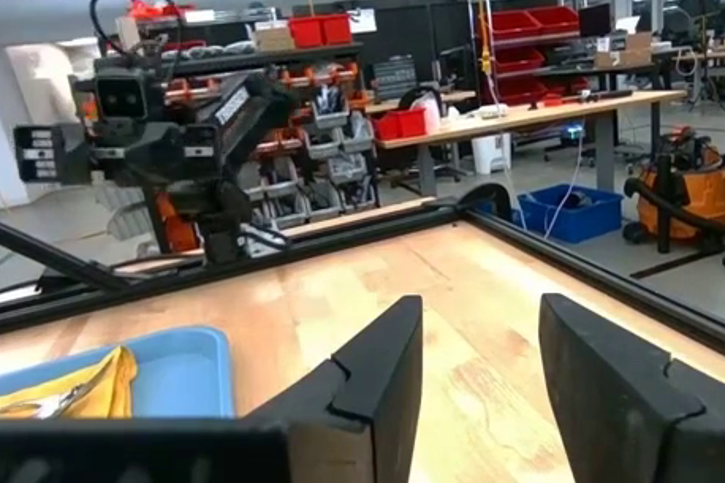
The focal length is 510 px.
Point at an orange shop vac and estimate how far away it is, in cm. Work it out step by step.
Location: (686, 200)
Endpoints: (685, 127), (696, 241)
Size in pixels = sqrt((696 - 685)**2 + (241 - 127)**2) = 115 px
True size ~ 55.6 cm
Distance from the camera = focal length * true size / size in pixels = 510 * 55.6 / 115 = 246.6 cm
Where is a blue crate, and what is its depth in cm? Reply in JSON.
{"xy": [588, 222], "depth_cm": 288.5}
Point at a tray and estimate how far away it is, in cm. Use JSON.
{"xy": [182, 388], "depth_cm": 45.7}
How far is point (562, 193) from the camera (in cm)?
312.6
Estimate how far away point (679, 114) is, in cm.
495.2
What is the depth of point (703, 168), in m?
2.397
